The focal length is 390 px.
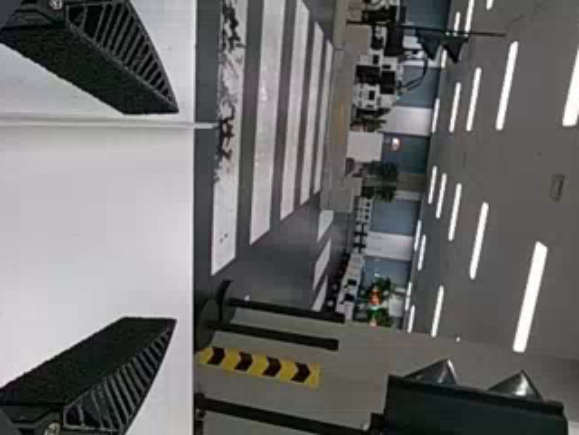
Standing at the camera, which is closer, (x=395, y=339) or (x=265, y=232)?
(x=395, y=339)

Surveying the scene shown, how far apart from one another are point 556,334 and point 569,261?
64.2 cm

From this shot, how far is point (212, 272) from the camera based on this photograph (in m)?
2.654

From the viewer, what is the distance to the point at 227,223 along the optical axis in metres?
2.770

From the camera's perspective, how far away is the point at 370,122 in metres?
9.731

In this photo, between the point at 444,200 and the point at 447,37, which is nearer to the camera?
the point at 447,37

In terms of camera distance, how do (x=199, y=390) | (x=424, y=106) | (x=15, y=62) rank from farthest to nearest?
(x=424, y=106) → (x=199, y=390) → (x=15, y=62)

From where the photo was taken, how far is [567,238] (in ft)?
10.657

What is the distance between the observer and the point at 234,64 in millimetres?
2525

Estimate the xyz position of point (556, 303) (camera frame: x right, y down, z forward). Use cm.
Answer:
(235.9, 76.3, 329.4)

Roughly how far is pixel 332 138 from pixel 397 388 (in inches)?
216.71

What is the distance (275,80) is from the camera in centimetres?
342.7

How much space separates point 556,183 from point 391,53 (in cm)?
652.8

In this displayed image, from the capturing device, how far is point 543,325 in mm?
3495

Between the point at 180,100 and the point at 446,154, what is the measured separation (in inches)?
428.22

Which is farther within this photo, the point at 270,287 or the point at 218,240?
the point at 270,287

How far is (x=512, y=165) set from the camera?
4.951 m

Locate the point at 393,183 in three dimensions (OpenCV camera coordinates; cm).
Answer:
(370.9, -119.2, 1375.4)

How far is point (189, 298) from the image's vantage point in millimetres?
668

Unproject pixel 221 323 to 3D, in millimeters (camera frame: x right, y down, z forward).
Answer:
(-430, 679, 2549)

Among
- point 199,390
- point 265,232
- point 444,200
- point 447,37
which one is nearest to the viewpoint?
point 199,390

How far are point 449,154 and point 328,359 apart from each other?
8496mm

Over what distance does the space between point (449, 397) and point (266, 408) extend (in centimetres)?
131.2
